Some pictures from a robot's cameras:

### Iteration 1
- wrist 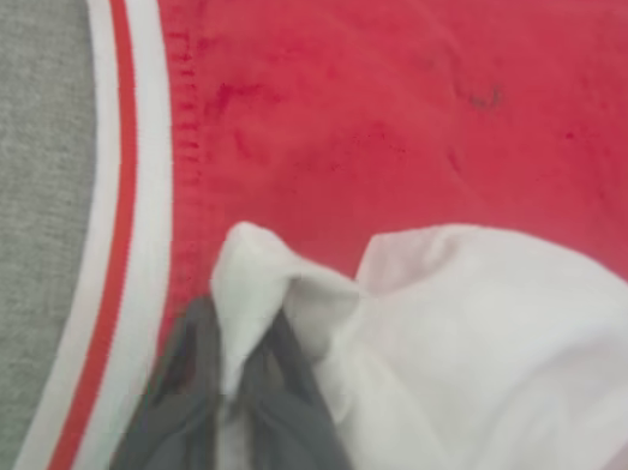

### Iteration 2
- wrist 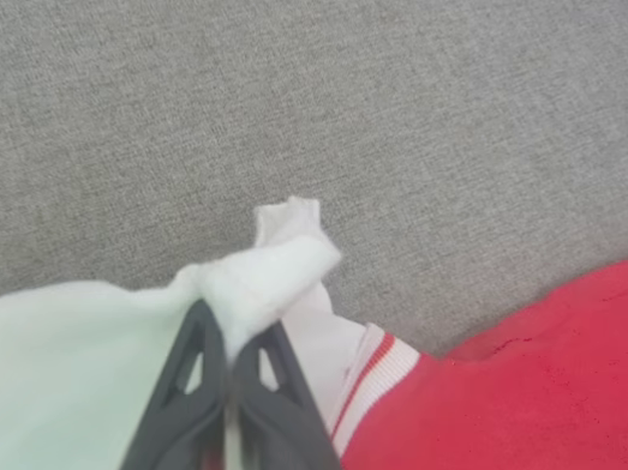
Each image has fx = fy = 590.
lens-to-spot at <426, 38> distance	243 mm
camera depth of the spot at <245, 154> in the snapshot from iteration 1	126 mm
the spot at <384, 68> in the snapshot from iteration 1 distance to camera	151 mm
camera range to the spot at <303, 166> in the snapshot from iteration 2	205 mm
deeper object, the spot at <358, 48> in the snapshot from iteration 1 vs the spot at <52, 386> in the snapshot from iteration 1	the spot at <358, 48> in the snapshot from iteration 1
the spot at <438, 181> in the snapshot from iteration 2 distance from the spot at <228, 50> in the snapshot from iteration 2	89 mm
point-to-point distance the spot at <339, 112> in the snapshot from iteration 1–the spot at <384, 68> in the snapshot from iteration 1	22 mm
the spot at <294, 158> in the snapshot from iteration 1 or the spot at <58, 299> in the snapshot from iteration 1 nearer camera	the spot at <58, 299> in the snapshot from iteration 1
